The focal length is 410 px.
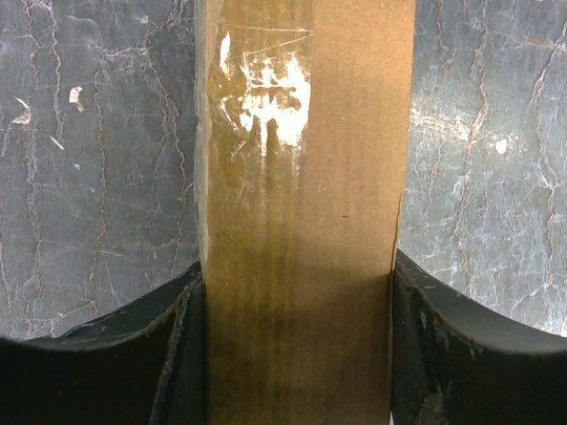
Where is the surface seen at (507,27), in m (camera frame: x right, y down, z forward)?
(0.109, -0.090, 0.189)

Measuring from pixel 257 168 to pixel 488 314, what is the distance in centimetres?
6.1

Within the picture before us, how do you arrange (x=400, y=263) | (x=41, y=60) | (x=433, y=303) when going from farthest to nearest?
1. (x=41, y=60)
2. (x=400, y=263)
3. (x=433, y=303)

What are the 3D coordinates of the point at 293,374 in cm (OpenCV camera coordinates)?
(0.3, 4.2, 10.9)

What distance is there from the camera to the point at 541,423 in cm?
4.9

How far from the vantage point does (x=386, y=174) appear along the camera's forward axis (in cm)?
10.7

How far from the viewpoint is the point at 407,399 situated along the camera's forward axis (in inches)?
4.07

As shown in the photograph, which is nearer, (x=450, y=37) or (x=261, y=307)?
(x=261, y=307)

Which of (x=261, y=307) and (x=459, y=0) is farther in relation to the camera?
(x=459, y=0)

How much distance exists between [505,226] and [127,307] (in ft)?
0.607

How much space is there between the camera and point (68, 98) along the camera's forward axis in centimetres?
18.9

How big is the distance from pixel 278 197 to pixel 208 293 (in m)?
0.031

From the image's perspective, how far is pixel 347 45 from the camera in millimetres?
99

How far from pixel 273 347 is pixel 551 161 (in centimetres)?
17.7

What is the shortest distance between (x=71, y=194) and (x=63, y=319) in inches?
2.38

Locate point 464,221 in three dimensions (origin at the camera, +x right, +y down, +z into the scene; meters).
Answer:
(0.092, 0.005, 0.202)

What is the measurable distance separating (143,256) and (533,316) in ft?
0.666

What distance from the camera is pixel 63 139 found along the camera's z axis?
19.1 centimetres

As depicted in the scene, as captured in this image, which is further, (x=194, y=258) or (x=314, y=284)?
(x=194, y=258)

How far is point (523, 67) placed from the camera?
0.192 metres

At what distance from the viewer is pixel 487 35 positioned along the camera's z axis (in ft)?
0.620

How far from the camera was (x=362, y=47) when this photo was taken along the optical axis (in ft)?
0.328

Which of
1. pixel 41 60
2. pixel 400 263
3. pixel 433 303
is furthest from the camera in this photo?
pixel 41 60
